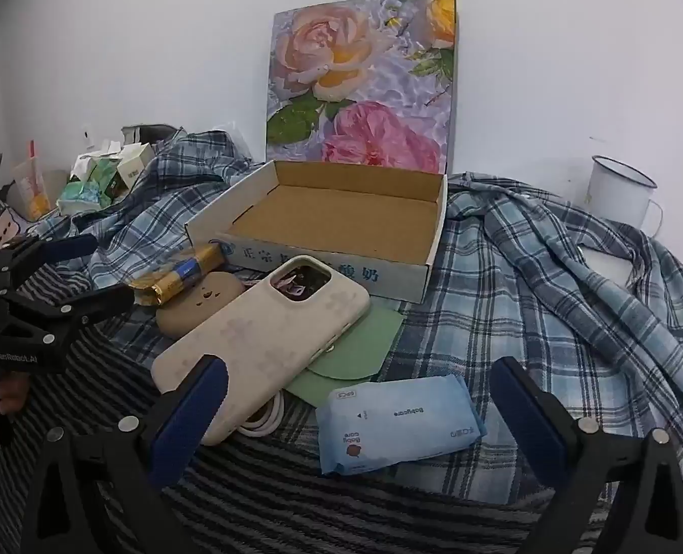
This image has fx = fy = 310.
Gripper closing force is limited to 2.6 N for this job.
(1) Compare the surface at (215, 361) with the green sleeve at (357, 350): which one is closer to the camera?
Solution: the surface at (215, 361)
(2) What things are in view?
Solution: Phone case, wipes pack, cardboard box, green pouch, foil packet, brown rounded item, white cable, mug, flower picture, plaid cloth
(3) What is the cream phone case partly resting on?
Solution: The green pouch
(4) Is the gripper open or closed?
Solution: Open
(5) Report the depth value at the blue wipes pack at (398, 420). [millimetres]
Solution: 137 mm
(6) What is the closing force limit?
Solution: The gripper closing force is limited to 2.6 N.
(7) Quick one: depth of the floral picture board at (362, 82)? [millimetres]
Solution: 378 mm
